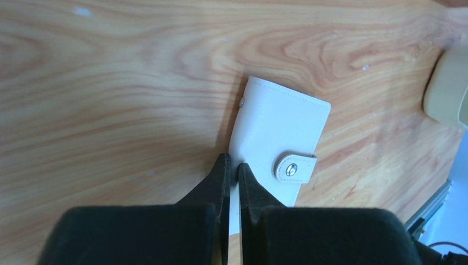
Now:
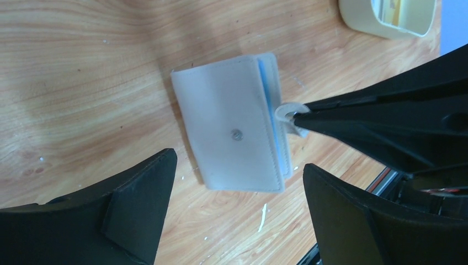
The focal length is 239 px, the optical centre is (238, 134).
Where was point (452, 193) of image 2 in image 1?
moved
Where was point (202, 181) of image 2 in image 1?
hidden
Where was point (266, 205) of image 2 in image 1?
hidden
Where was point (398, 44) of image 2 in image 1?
[443, 127]
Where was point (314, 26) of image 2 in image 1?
[405, 110]
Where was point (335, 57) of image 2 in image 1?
[406, 135]
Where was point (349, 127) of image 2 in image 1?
moved
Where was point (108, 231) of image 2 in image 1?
on the gripper
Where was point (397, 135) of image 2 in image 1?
out of view
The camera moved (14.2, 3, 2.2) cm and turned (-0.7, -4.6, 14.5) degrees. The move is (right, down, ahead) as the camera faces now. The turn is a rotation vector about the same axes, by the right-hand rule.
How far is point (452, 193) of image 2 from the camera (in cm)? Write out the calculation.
Same point in image 1: it moved, so can't triangulate
Estimated depth ~ 13.1 cm
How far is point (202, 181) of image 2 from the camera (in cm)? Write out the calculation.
Same point in image 1: hidden, so can't triangulate
Estimated depth ~ 22.0 cm
